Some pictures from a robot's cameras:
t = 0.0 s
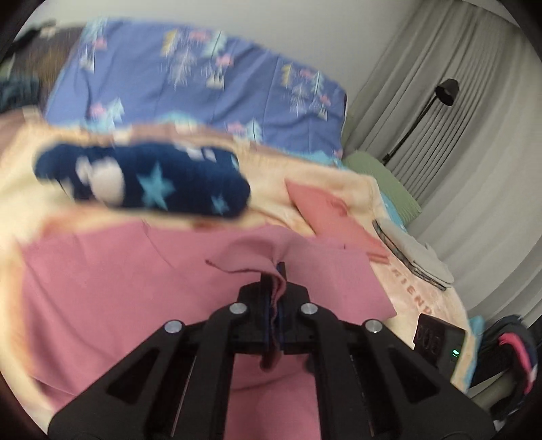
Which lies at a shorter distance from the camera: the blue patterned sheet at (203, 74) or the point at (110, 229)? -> The point at (110, 229)
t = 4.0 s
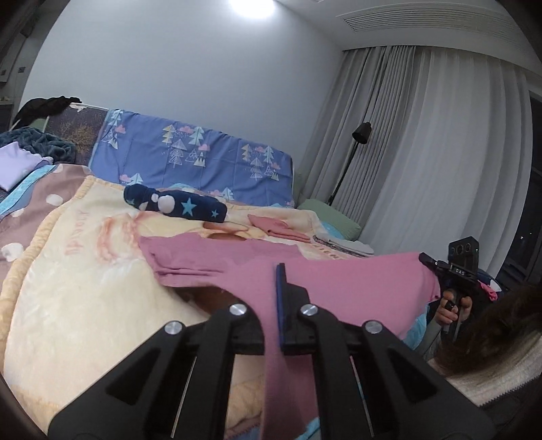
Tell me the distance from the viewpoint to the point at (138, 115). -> About 1.011 m
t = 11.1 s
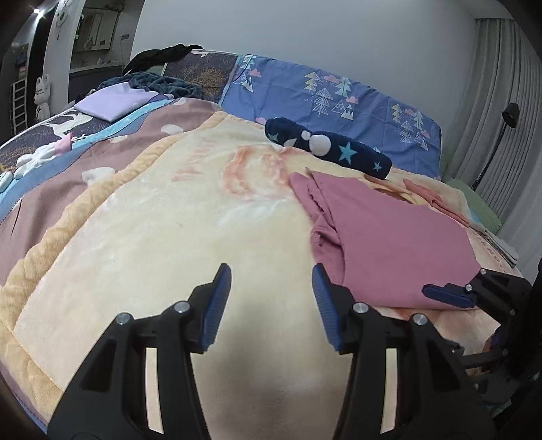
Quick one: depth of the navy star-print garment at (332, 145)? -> About 0.517 m
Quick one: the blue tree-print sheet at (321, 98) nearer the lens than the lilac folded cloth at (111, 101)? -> No
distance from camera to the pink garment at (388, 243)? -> About 0.235 m
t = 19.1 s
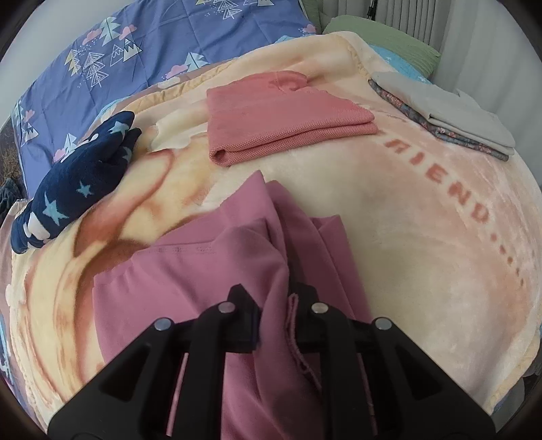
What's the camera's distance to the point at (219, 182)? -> About 0.188 m
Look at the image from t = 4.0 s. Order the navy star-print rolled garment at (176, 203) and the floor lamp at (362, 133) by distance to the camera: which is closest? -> The navy star-print rolled garment
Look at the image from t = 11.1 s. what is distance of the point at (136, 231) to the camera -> About 0.181 m
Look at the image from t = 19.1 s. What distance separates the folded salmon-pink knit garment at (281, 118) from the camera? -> About 0.206 m
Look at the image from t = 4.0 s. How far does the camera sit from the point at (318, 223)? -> About 1.210 m
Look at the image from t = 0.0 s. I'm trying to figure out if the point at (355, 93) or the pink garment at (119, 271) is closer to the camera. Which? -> The pink garment at (119, 271)
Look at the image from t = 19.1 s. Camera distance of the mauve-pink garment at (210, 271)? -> About 0.136 m
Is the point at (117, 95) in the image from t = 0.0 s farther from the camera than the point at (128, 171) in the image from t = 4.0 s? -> No
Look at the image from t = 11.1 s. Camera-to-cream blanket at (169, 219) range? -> About 0.208 m
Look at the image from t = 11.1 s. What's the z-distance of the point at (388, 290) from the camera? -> About 0.173 m
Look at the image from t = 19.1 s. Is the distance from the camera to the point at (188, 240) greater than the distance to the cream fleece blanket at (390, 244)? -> Yes
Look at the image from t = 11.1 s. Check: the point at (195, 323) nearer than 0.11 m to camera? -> Yes
